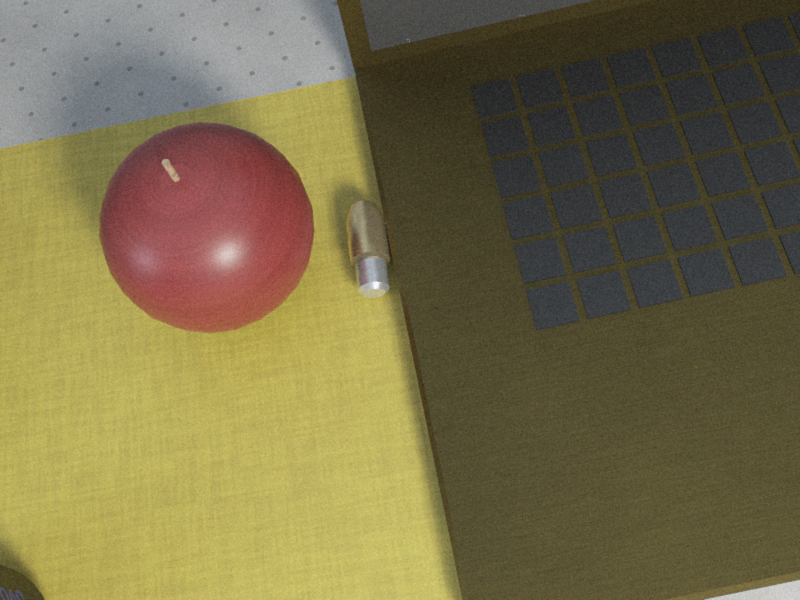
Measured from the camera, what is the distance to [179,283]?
11.70 inches

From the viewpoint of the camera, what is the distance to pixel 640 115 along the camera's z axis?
354 millimetres

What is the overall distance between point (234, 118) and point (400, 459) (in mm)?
171

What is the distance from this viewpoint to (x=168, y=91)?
403mm

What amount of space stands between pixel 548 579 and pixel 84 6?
338 mm

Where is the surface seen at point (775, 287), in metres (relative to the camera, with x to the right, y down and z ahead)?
(0.135, -0.004, 0.320)

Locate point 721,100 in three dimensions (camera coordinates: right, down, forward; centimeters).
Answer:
(12.8, -7.9, 35.4)

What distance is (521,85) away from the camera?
36.6 cm

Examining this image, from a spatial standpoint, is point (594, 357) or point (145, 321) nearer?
point (594, 357)

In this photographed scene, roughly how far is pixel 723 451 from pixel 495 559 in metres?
0.085

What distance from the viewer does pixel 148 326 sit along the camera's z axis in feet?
1.170

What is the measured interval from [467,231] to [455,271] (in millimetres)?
18

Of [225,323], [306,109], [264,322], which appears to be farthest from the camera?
[306,109]

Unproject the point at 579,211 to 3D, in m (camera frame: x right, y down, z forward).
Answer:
(0.069, -0.034, 0.340)

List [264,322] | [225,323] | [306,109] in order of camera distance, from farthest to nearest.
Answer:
[306,109]
[264,322]
[225,323]

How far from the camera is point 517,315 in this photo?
0.327 metres

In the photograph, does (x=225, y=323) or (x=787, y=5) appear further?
(x=787, y=5)

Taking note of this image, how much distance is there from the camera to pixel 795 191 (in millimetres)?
333

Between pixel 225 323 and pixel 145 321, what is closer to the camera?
pixel 225 323

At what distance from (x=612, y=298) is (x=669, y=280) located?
0.86 inches

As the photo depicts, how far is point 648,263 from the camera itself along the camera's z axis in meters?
0.330

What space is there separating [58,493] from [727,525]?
0.239m

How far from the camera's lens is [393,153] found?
36.1 centimetres
